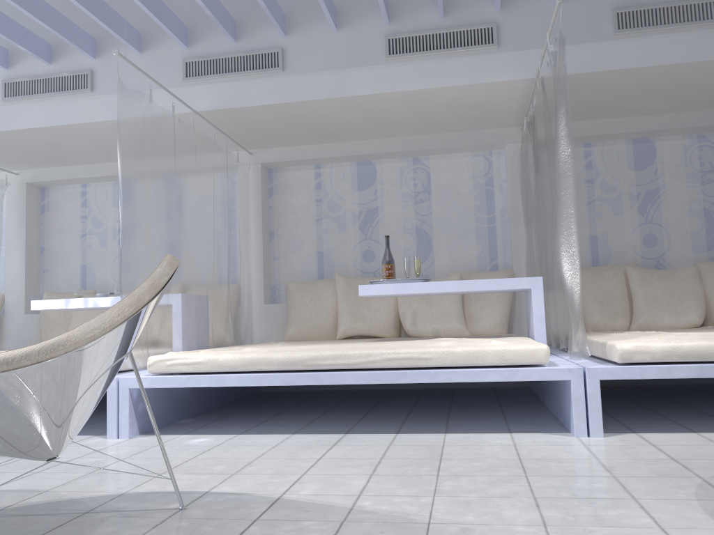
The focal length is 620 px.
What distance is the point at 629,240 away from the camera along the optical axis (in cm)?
480

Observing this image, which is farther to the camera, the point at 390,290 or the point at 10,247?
the point at 10,247

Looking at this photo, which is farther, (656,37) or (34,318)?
(34,318)

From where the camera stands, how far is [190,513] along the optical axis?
1774 millimetres

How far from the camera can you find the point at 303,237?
5.26 m

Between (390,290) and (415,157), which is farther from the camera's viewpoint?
(415,157)

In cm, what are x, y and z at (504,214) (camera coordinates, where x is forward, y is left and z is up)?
(498, -119, 43)

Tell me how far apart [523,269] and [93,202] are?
151 inches

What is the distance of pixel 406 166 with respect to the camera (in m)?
5.15

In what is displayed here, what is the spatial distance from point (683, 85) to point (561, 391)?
239 centimetres

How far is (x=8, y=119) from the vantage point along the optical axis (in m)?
4.48

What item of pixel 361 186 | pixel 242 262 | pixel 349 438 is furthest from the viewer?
pixel 361 186

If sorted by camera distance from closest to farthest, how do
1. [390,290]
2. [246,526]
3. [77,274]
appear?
[246,526], [390,290], [77,274]

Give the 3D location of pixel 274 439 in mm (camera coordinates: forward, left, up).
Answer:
(2884, 385, -802)

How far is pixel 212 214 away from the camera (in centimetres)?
431

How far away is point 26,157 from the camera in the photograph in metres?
5.16

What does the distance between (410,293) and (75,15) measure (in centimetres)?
316

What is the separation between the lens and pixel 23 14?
452 cm

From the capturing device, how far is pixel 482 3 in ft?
12.9

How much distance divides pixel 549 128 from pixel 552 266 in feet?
2.58

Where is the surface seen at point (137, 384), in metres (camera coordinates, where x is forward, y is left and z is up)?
(3.04, 1.08, -0.57)

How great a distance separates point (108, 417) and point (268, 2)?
258 centimetres

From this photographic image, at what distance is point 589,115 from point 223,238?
113 inches
